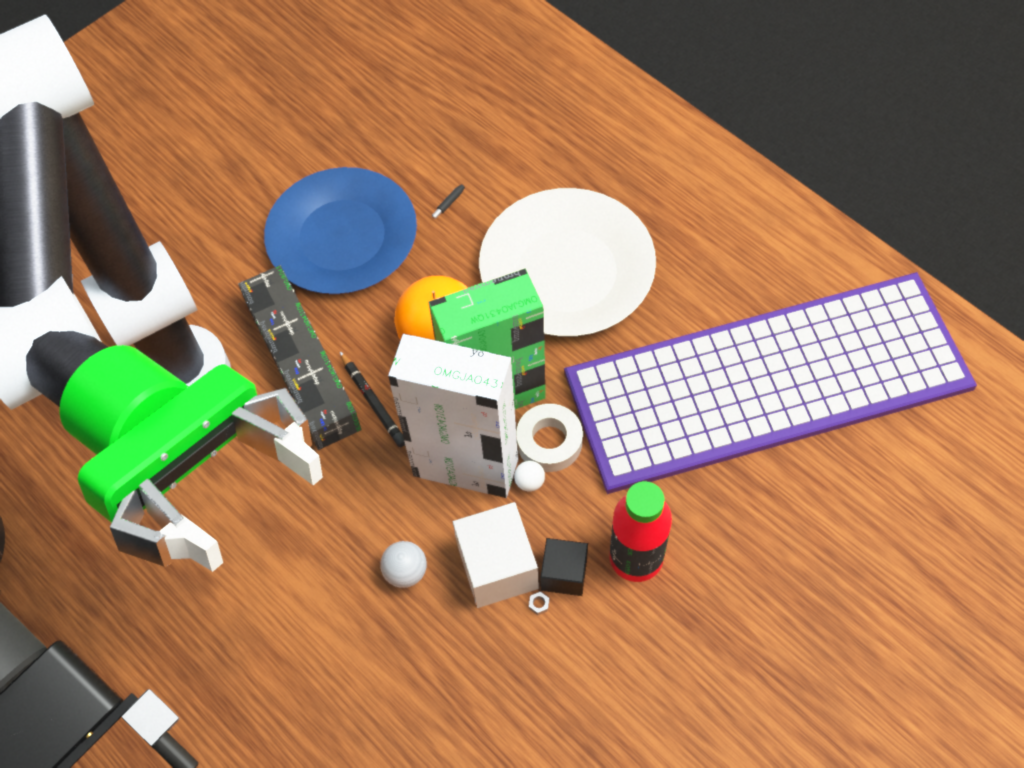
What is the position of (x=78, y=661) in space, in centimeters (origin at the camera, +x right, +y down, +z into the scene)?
(-27.5, 17.6, 80.3)

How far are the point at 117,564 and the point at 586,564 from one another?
41.6cm

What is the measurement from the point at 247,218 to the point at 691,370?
481 millimetres

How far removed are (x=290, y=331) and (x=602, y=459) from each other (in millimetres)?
315

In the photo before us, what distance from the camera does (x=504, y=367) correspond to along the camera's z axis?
38.78 inches

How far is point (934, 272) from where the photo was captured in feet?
6.58

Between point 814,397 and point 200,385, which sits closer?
point 200,385

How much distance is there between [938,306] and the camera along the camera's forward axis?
4.008 ft

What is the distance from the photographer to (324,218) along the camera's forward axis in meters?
1.29

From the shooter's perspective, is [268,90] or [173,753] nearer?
[173,753]

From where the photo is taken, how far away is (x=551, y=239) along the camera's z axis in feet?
4.16

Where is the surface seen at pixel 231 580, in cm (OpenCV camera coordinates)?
(-24.7, 17.3, 111.5)

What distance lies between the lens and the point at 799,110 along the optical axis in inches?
85.31

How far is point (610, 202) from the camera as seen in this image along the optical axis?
1.27 metres

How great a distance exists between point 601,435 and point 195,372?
1.239 feet

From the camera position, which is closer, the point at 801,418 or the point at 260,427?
the point at 260,427

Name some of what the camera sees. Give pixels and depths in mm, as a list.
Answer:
- pencil (373,401): 1183 mm
- plate (340,230): 1282 mm

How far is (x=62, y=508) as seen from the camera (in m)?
1.15
